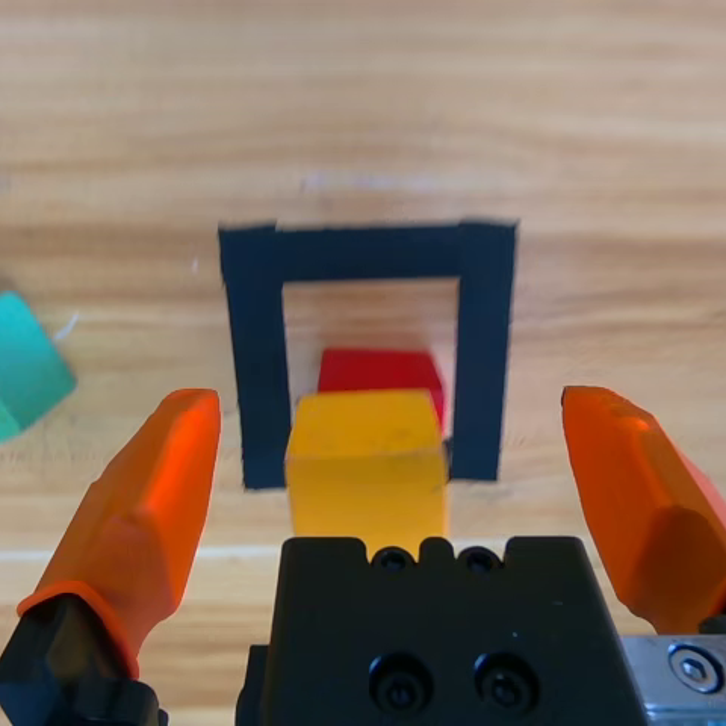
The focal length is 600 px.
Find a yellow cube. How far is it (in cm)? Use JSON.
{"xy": [363, 460], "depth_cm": 14.4}
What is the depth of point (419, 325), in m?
0.216
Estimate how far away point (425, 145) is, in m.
0.195
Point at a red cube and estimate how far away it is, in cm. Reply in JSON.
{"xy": [350, 369], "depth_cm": 20.4}
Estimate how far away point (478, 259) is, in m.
0.208
